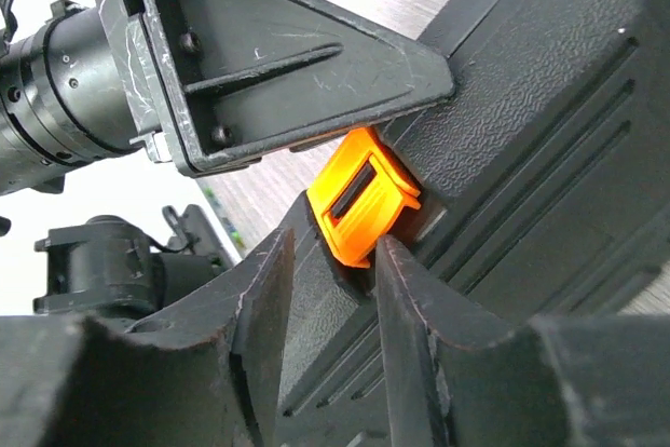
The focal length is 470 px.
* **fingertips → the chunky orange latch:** 2 centimetres.
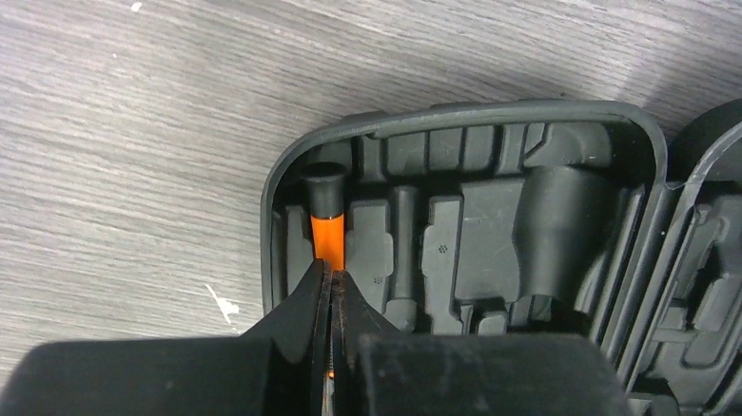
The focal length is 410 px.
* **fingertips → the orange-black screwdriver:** 4 centimetres.
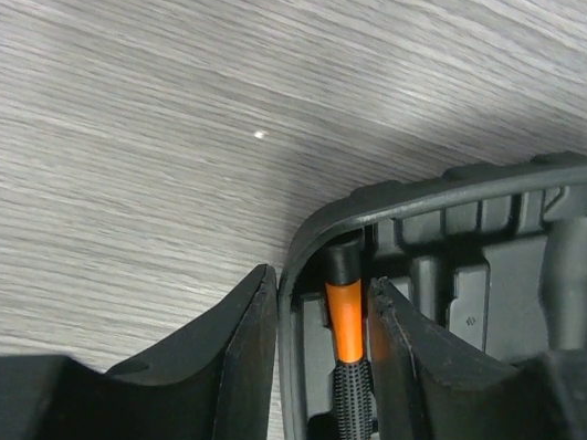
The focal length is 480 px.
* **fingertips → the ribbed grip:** 4 centimetres.
